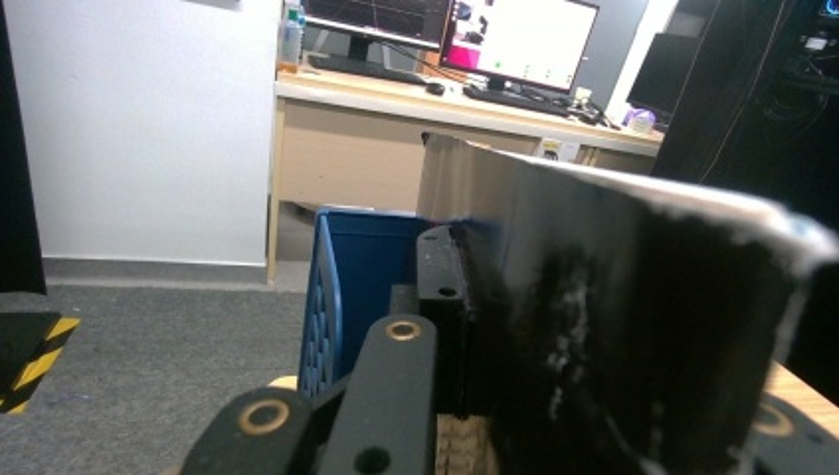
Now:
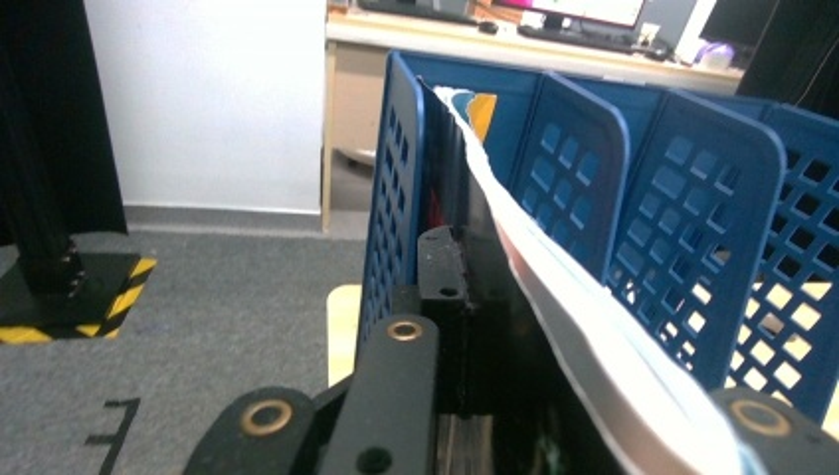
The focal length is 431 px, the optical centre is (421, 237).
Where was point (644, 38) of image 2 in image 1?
[578, 102]
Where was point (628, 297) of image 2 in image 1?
hidden
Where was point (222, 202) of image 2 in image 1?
[159, 254]
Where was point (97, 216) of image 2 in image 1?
[9, 274]
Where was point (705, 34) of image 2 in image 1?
[631, 99]
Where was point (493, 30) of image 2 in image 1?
[440, 91]
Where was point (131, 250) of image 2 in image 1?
[50, 308]
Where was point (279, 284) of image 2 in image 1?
[219, 342]
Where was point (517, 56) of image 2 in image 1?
[463, 117]
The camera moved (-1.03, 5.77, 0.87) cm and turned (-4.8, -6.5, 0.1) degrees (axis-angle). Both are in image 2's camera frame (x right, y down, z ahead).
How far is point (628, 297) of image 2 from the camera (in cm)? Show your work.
Match in image 1: hidden, so can't triangulate
Depth by eye ≈ 27.9 cm
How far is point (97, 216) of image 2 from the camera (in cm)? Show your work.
Match in image 1: (9, 274)
Lens distortion: small
Corrected for the turn = (9, 274) rotated by (4.8, 6.5, -0.1) degrees = (95, 237)
Shift in y = 237 - 216 = 21 px
Pixels from centre = 237 - 237 = 0 px
Depth = (focal length × move down - pixels from centre × move ahead) / shift = (431 × 5.77 - 0 × 0.87) / 21 = (2486.87 - 0) / 21 = 2486.87 / 21 = 118.4 cm
